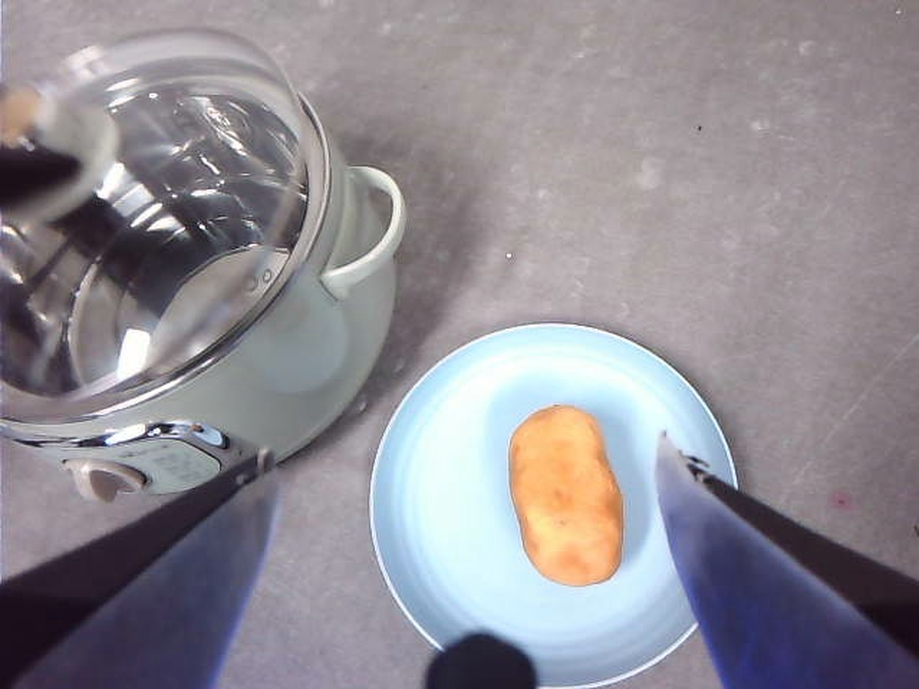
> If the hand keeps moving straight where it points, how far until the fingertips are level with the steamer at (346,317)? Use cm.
22.4 cm
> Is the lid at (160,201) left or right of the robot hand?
left
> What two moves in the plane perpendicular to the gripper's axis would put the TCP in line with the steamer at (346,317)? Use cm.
6.8 cm to the left and 4.5 cm down
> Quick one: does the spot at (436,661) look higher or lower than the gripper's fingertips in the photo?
lower
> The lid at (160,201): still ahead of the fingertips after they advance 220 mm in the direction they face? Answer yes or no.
yes
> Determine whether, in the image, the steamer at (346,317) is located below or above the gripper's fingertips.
above
